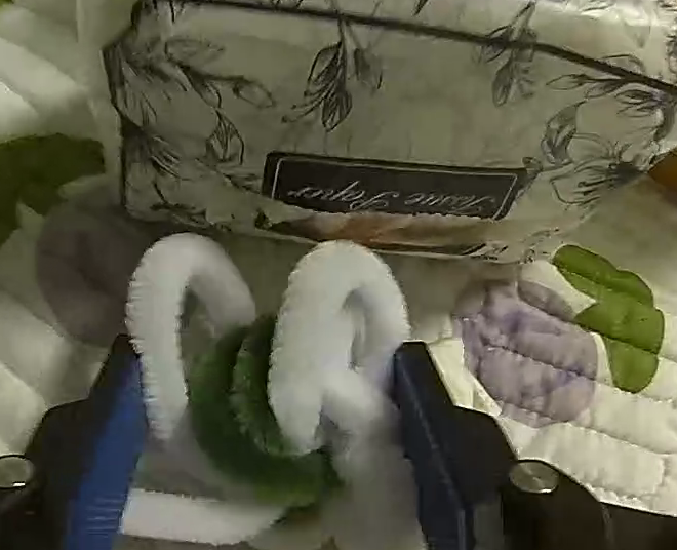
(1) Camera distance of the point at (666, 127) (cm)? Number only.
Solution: 11.0
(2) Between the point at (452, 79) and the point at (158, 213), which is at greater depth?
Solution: point at (158, 213)
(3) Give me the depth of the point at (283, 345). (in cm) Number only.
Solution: 11.2
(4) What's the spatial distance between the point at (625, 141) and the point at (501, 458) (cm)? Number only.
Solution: 6.6
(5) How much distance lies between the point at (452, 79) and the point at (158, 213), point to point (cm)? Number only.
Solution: 7.6
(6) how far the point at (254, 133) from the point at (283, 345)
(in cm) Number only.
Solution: 3.7
